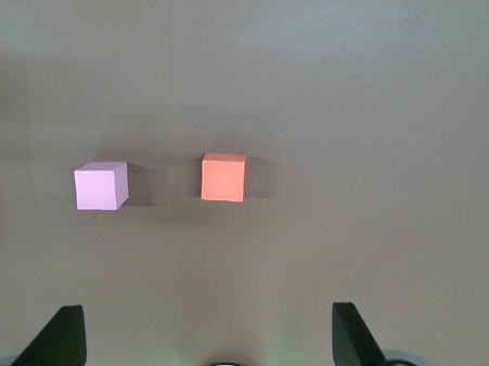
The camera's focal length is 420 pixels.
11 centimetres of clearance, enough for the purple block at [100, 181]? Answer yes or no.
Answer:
Yes
